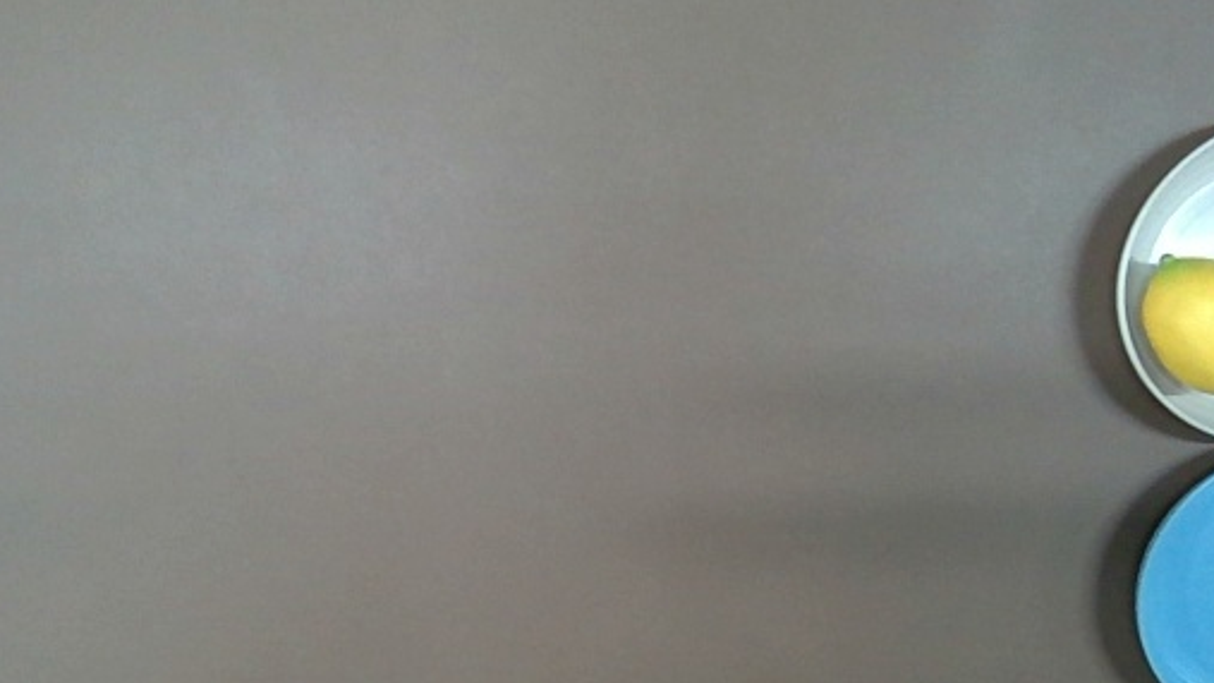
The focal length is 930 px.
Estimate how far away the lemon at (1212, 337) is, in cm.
54.7
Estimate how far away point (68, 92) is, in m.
0.601
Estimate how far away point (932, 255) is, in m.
0.585
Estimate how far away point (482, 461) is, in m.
0.622
